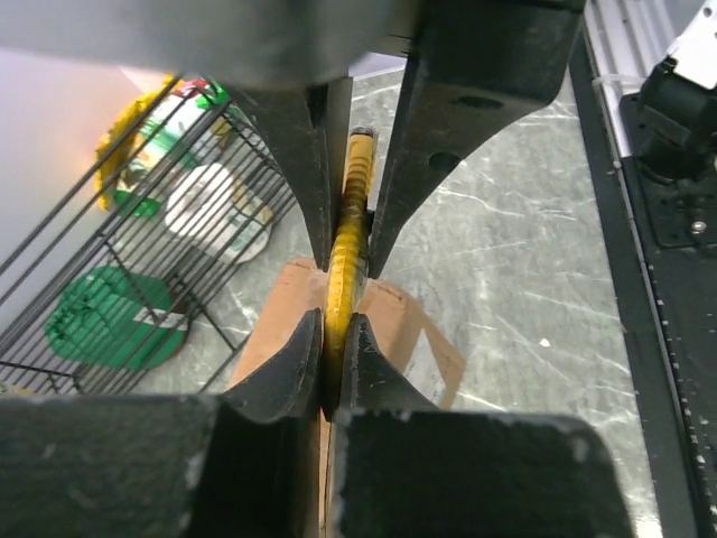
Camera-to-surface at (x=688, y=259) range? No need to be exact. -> Maybe 434 mm.
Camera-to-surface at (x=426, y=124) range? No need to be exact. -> Maybe 87 mm.
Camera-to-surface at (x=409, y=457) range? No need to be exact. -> Maybe 31 mm.
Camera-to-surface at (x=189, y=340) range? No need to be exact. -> Maybe 593 mm.
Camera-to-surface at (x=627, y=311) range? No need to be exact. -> Maybe 440 mm.
